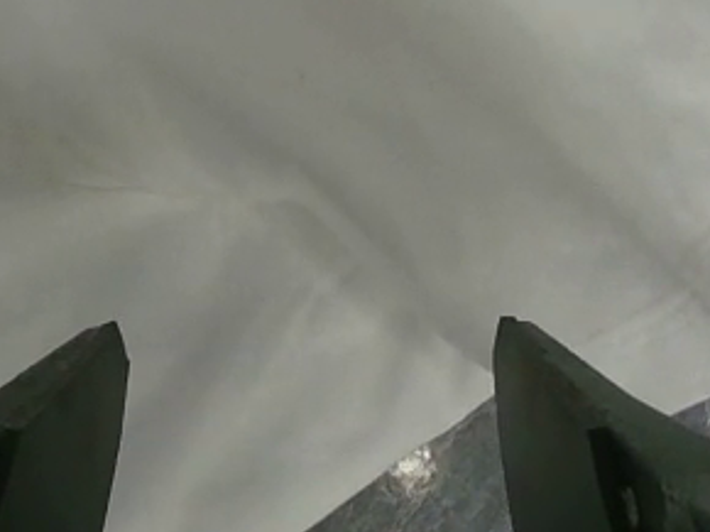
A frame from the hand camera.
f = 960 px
> From the camera, how far is pixel 544,420?
a) 11.6 cm
b) 2.8 cm
c) 4.5 cm
d) 7.2 cm
a) 11.6 cm
> Could you tell me how far apart pixel 361,221 and pixel 351,464 really are?
a) 55.7 cm
b) 11.6 cm
c) 25.4 cm
d) 5.3 cm
d) 5.3 cm
> Which is at less depth: pixel 427,253 or pixel 672,511?
a) pixel 427,253
b) pixel 672,511
b) pixel 672,511
> Range to pixel 348,408?
a) 20.9 cm
b) 40.7 cm
c) 79.2 cm
d) 154.1 cm
a) 20.9 cm
